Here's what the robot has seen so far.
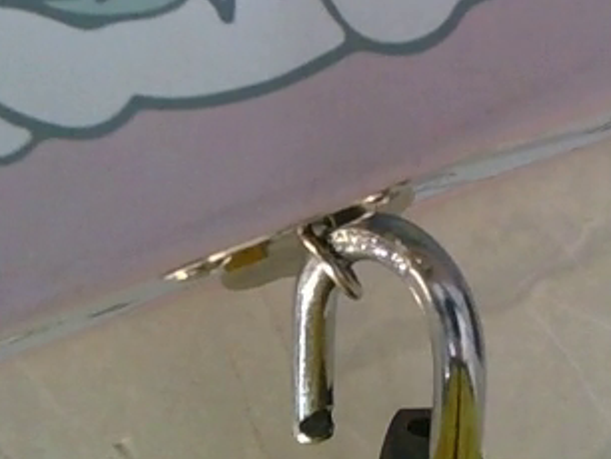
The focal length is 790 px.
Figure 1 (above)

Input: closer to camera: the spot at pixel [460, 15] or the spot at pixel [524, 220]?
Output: The spot at pixel [460, 15] is nearer.
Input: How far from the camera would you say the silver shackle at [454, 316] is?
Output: The camera is 7.3 centimetres from the silver shackle at [454, 316].
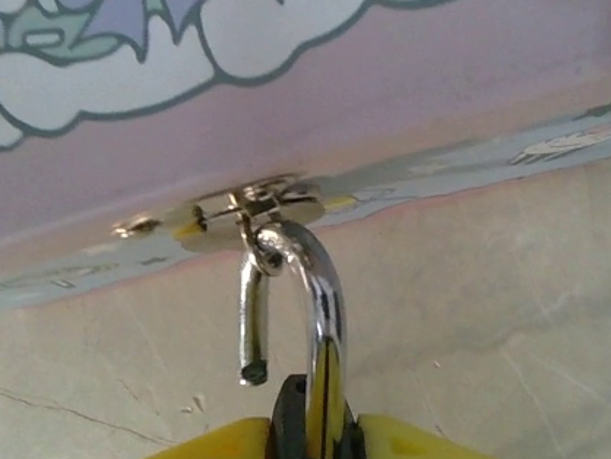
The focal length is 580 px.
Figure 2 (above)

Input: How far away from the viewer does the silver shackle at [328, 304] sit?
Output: Roughly 7.0 centimetres.
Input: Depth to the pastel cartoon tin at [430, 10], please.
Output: 5.6 centimetres.
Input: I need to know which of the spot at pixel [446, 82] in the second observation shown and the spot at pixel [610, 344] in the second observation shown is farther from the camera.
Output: The spot at pixel [610, 344] in the second observation shown is the farther one.
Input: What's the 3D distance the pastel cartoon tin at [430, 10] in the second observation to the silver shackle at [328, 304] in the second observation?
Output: Estimated: 3.5 centimetres.
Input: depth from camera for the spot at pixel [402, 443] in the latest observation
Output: Roughly 8.0 centimetres.
